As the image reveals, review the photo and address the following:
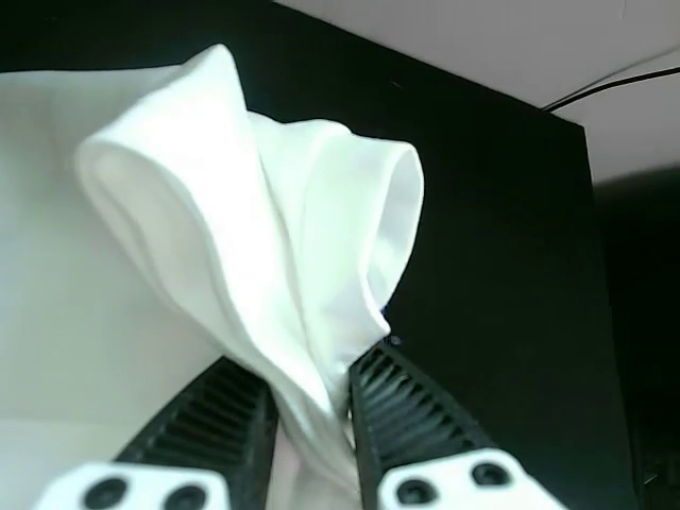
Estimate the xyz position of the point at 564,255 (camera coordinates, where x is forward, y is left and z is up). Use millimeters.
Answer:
(371, -176, -6)

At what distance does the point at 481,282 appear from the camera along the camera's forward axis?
0.327m

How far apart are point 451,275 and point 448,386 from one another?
70 mm

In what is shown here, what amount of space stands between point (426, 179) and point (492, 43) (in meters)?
0.108

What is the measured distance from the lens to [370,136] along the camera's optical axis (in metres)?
0.313

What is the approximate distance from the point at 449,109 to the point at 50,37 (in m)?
0.251

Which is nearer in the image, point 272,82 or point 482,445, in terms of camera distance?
point 482,445

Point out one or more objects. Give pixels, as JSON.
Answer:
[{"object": "white shirt", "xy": [255, 266]}]

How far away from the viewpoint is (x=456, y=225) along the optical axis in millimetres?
329

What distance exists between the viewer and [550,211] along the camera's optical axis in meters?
0.376

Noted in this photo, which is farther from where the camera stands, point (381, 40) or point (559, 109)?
point (559, 109)

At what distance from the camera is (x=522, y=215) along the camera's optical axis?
36.0cm

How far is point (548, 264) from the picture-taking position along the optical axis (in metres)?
0.361

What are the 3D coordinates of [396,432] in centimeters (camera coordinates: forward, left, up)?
(9.0, -1.2, -3.5)

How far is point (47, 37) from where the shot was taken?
9.29 inches

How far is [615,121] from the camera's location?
0.421 m

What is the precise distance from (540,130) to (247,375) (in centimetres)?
36.6

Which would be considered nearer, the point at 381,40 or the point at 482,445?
the point at 482,445
